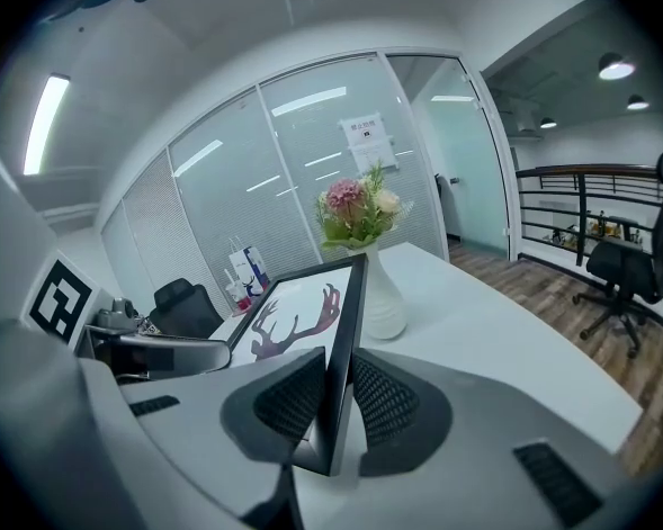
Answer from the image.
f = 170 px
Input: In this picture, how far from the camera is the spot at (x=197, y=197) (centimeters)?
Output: 134.6 cm.
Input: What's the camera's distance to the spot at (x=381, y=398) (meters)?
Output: Looks like 0.071 m.
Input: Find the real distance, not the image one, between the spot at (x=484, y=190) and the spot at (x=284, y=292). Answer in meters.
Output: Straight line: 2.495 m.
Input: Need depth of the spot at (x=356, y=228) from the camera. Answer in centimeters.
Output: That's 26.8 cm.
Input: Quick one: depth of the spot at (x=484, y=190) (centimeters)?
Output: Close to 151.9 cm.
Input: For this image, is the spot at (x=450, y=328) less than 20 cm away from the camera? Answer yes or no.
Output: no
